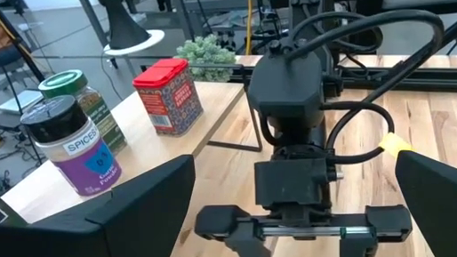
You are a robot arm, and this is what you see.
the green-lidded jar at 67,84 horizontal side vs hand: left
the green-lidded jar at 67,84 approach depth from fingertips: 20 centimeters
